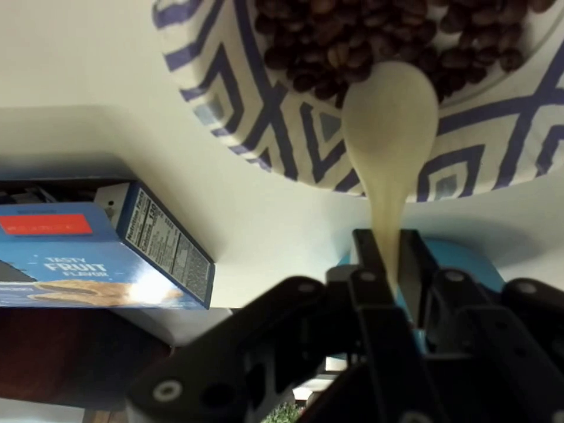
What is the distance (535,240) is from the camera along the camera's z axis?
0.293 m

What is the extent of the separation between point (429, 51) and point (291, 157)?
0.064m

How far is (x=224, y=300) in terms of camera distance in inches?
18.95

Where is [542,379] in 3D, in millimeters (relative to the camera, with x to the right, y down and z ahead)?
(47, 30, 75)

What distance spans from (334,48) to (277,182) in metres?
0.108

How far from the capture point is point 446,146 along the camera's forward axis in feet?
0.555

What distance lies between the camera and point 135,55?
171mm

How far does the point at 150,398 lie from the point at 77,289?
0.272 meters

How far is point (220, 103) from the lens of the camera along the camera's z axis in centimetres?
13.7

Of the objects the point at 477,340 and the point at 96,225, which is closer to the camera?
the point at 477,340

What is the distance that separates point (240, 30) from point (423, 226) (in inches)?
7.71

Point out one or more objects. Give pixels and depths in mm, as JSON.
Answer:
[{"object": "white spoon", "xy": [388, 141], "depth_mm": 161}]

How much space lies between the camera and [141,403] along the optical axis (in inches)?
3.15

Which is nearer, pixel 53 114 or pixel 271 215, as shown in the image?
pixel 53 114

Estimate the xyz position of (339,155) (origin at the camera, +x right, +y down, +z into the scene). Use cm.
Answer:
(2.4, -2.3, 17.6)

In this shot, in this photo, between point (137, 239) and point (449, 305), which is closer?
point (449, 305)

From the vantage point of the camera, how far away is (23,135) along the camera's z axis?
0.749ft

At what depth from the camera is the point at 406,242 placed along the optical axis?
0.505 feet
